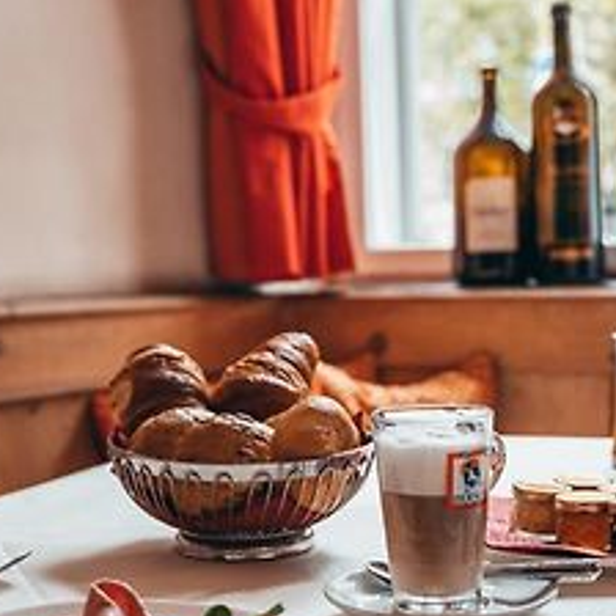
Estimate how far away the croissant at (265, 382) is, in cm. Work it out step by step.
Opposite edges: (216, 410), (317, 346)
True size ≈ 10.3 cm
Size in pixels = √((317 - 216)² + (410 - 346)²) = 120 px
Focal length ≈ 1520 px
Depth = focal length × true size / size in pixels = 1520 × 10.3 / 120 = 130.5 cm
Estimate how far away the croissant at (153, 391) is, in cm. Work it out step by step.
Opposite edges: (112, 421), (207, 380)
True size ≈ 8.9 cm
Size in pixels = √((207 - 112)² + (421 - 380)²) = 103 px
Depth = focal length × true size / size in pixels = 1520 × 8.9 / 103 = 131.3 cm
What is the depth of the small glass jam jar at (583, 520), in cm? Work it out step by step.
Opposite edges: (583, 488), (583, 550)
True size ≈ 4.7 cm
Size in pixels = 550 - 488 = 62 px
Depth = focal length × true size / size in pixels = 1520 × 4.7 / 62 = 115.2 cm
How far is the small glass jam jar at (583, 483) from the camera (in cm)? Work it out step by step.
Opposite edges: (557, 483), (611, 484)
True size ≈ 4.4 cm
Size in pixels = √((611 - 557)² + (484 - 483)²) = 54 px
Depth = focal length × true size / size in pixels = 1520 × 4.4 / 54 = 123.9 cm
